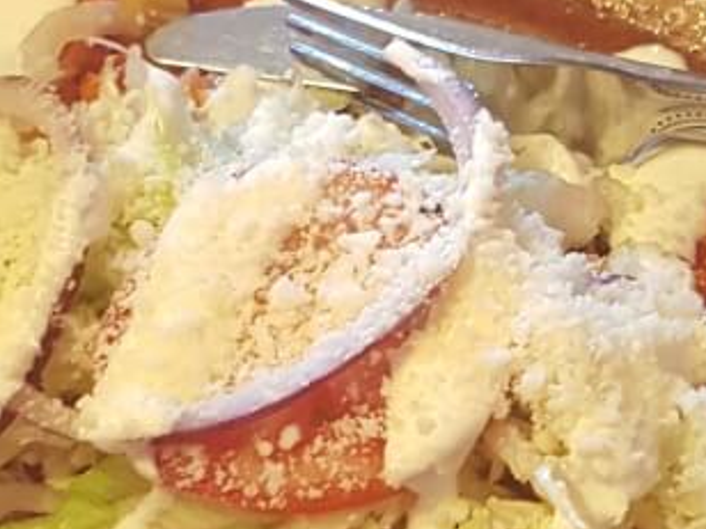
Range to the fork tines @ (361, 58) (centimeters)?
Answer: I'd estimate 55 centimeters.
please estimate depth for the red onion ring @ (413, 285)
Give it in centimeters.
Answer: I'd estimate 49 centimeters.
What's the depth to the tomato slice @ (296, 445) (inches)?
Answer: 19 inches.
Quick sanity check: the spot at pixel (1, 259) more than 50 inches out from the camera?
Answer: no
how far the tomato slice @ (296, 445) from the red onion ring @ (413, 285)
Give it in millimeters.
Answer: Just about 32 millimeters.
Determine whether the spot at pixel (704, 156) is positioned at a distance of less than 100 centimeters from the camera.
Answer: yes
